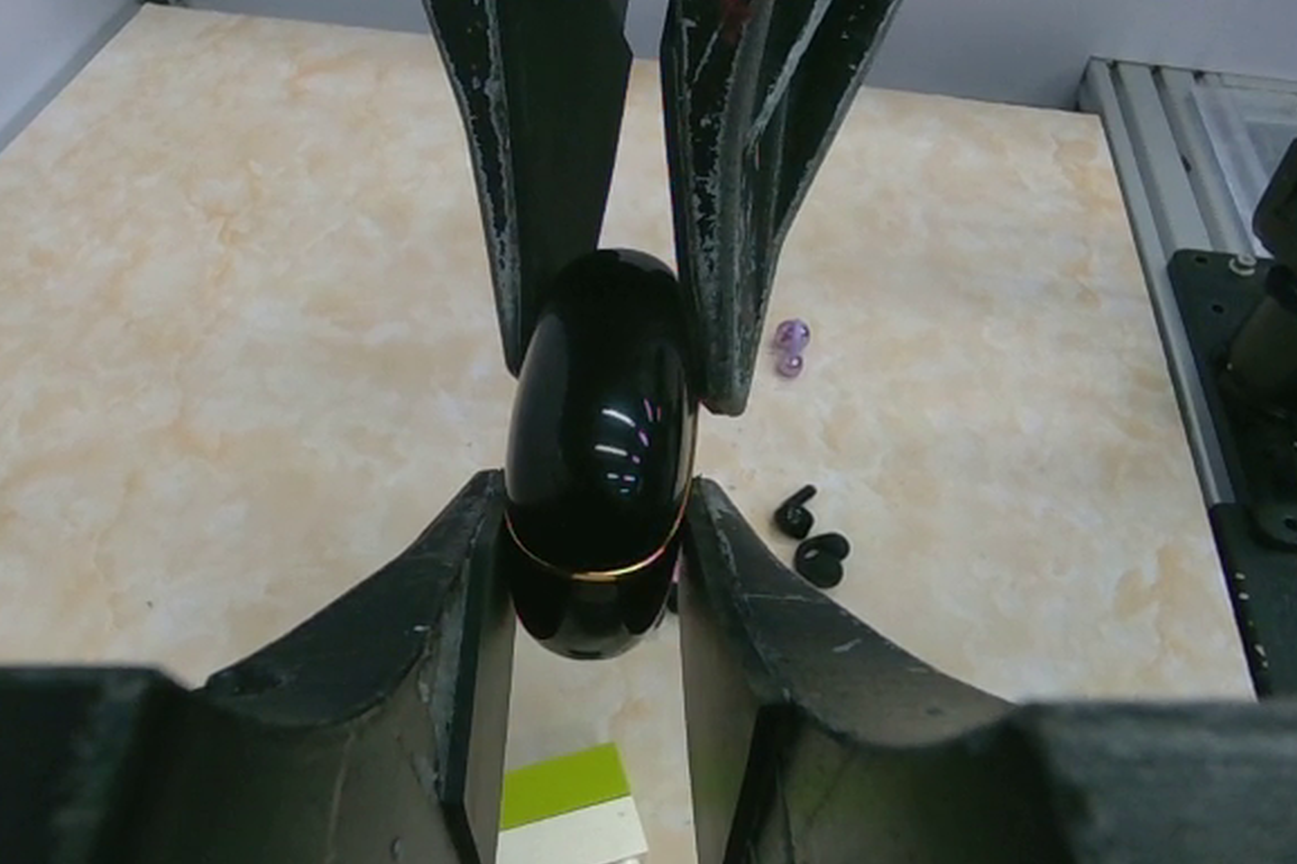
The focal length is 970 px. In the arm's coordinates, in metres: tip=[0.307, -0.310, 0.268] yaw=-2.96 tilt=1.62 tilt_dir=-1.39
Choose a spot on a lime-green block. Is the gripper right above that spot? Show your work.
Lime-green block: at (566, 784)
Going straight down, the gripper lands at: (592, 505)
Offset right in the picture ≈ -0.015 m
Offset up in the picture ≈ 0.037 m (measured parallel to the ground, though from here the point appears below the landing spot)
Picture right, in the arm's axes = (cos(yaw), sin(yaw)) = (cos(-2.96), sin(-2.96)) = (-0.984, -0.181)
Picture up, in the arm's axes = (-sin(yaw), cos(yaw)) = (0.181, -0.984)
Move = offset right × picture right + offset up × picture up = -0.015 × (-0.984, -0.181) + 0.037 × (0.181, -0.984) = (0.021, -0.034) m
Goal = tip + move = (0.307, -0.310) + (0.021, -0.034) = (0.328, -0.344) m
Length of the move = √(0.021² + (-0.034)²) = 0.040 m
Lined up (within 0.02 m)? 0.040 ≥ 0.02, so no
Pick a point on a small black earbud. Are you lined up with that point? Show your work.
Small black earbud: at (790, 515)
Going straight down, the gripper lands at: (592, 505)
Offset right in the picture ≈ 0.081 m
Offset up in the picture ≈ 0.166 m
Picture right, in the arm's axes = (cos(yaw), sin(yaw)) = (cos(-2.96), sin(-2.96)) = (-0.984, -0.181)
Picture up, in the arm's axes = (-sin(yaw), cos(yaw)) = (0.181, -0.984)
Move = offset right × picture right + offset up × picture up = 0.081 × (-0.984, -0.181) + 0.166 × (0.181, -0.984) = (-0.050, -0.178) m
Goal = tip + move = (0.307, -0.310) + (-0.050, -0.178) = (0.257, -0.488) m
Length of the move = √((-0.050)² + (-0.178)²) = 0.185 m
Lined up (within 0.02 m)? 0.185 ≥ 0.02, so no
